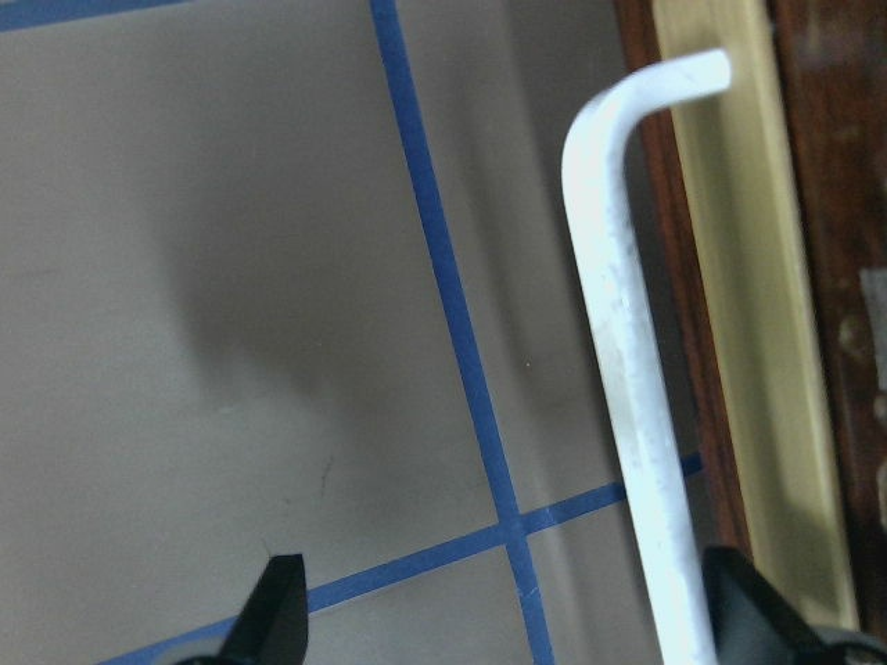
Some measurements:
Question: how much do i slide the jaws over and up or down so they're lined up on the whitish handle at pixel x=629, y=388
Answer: right 28 millimeters and up 47 millimeters

